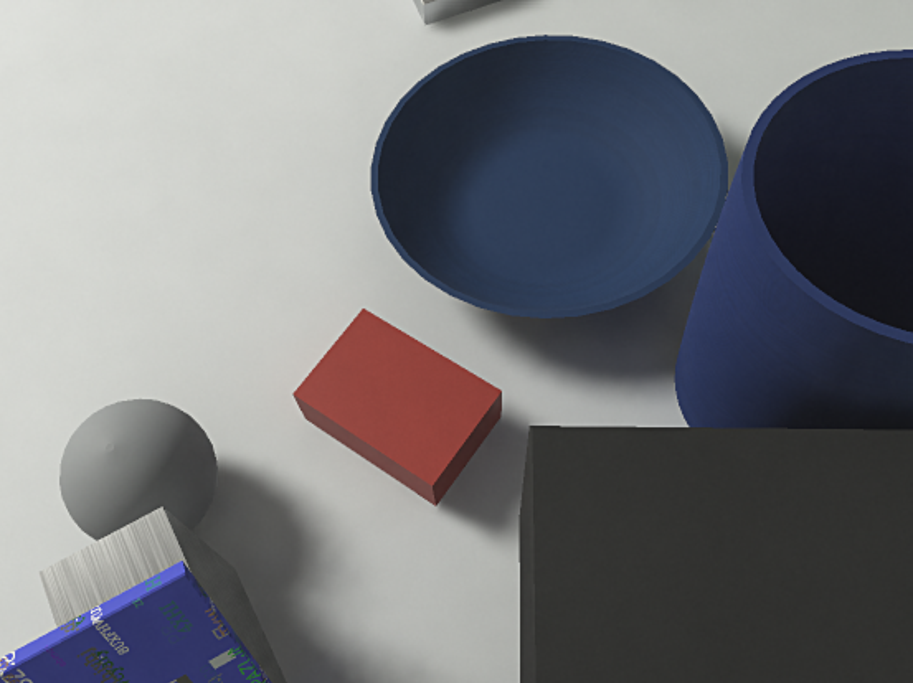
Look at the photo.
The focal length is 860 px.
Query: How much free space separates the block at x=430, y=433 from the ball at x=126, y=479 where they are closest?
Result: Approx. 3.6 cm.
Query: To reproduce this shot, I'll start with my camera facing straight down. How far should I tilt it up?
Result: Approx. 28 degrees.
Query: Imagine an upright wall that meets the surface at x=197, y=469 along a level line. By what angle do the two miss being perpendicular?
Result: Approx. 68 degrees.
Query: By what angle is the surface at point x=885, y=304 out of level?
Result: Approx. 86 degrees.
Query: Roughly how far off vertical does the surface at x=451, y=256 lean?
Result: Approx. 57 degrees.
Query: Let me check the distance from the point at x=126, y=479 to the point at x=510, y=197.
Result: Approx. 20.7 cm.
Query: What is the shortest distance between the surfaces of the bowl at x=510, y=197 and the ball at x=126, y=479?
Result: Approx. 10.3 cm.
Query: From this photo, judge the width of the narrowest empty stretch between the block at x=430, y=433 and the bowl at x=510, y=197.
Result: Approx. 2.1 cm.
